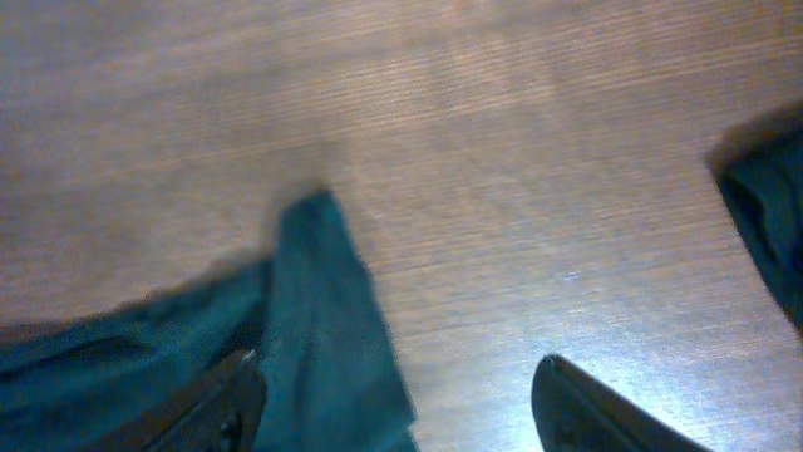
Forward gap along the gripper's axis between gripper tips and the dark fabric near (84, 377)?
77 mm
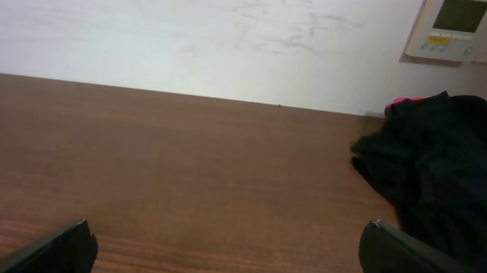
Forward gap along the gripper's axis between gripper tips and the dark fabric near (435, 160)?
260 mm
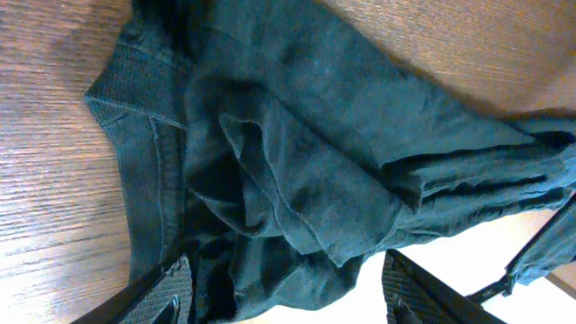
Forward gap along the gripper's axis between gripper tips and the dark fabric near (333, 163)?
56 mm
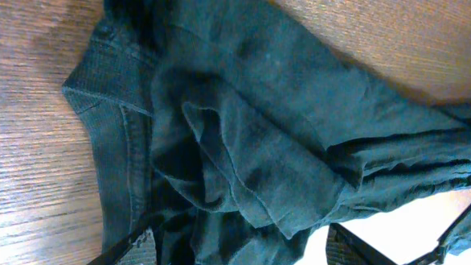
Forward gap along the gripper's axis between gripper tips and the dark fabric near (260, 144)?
53 mm
